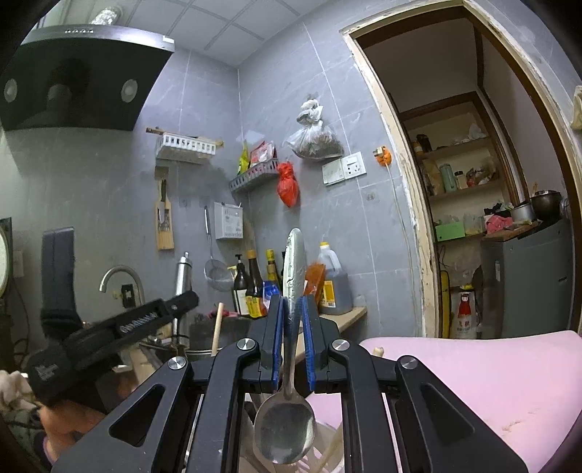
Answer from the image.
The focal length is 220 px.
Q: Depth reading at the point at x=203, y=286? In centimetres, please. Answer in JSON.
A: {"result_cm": 86.0}
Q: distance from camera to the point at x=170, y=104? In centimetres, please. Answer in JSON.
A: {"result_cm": 82.8}
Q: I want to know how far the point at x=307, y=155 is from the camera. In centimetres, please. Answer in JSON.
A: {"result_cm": 78.3}
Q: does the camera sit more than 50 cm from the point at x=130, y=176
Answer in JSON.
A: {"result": true}
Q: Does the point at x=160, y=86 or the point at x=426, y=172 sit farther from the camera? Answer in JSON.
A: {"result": "point at x=426, y=172"}
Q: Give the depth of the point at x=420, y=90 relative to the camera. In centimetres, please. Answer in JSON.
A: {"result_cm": 142.0}
